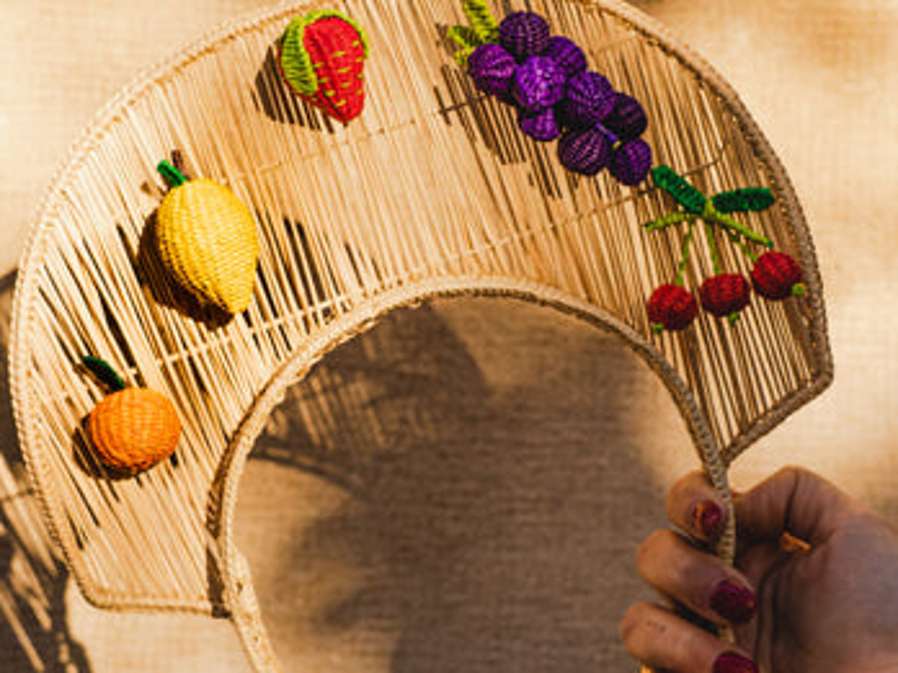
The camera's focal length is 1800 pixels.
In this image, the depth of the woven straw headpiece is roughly eighteen inches.
